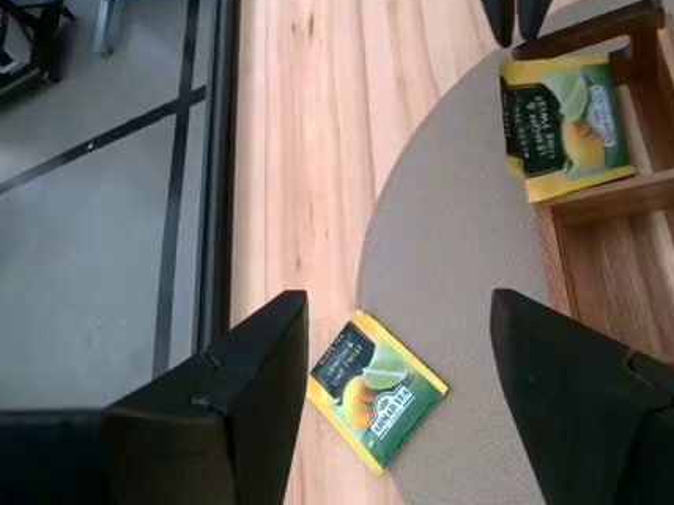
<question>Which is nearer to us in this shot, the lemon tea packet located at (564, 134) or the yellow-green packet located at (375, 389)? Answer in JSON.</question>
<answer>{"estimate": "lemon tea packet"}</answer>
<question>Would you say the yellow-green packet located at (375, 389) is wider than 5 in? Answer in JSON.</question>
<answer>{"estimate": false}</answer>
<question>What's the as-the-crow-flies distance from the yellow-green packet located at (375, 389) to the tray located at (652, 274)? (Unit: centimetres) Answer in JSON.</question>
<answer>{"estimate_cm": 16.2}</answer>
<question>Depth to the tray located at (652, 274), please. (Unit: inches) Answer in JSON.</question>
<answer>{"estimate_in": 9.8}</answer>
